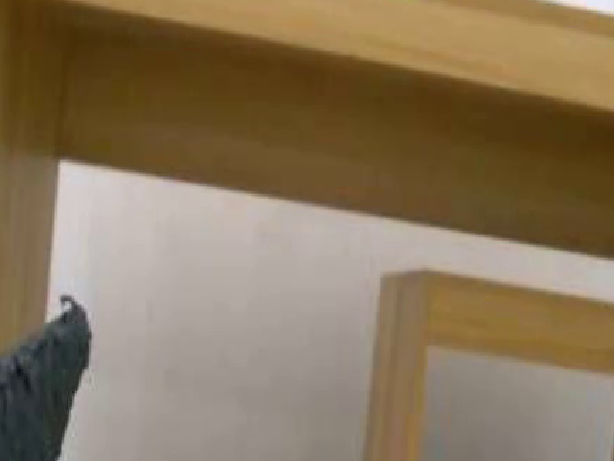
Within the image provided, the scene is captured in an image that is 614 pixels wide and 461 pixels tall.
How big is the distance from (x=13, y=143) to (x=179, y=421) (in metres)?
0.665

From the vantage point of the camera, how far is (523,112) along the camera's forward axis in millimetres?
1268

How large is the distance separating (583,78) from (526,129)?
309 millimetres

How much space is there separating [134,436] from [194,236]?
367mm

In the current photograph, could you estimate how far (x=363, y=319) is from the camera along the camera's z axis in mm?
1602

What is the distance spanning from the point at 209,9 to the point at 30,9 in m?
0.296

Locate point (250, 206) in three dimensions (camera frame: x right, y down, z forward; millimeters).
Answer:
(-132, -38, 1602)

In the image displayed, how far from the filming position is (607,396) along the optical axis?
162.2 cm

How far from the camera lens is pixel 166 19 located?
961 millimetres

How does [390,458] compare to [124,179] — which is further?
[124,179]

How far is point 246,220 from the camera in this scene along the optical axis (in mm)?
1598

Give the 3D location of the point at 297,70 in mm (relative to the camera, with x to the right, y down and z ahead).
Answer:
(-18, -217, 1288)

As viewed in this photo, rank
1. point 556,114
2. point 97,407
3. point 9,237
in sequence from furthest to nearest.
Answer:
point 97,407
point 556,114
point 9,237

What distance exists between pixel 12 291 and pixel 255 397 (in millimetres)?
623

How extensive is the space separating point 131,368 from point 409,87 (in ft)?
2.591

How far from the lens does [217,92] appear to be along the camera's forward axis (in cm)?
127.6

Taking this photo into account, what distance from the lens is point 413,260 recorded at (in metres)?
1.629

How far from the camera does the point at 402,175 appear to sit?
4.279ft

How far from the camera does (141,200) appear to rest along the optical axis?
1.577m

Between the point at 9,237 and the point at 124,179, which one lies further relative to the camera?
the point at 124,179

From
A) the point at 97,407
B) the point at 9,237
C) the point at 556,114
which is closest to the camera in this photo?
the point at 9,237

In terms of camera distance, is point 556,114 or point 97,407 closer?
point 556,114

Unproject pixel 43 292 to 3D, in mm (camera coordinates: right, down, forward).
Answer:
(-486, 88, 1264)
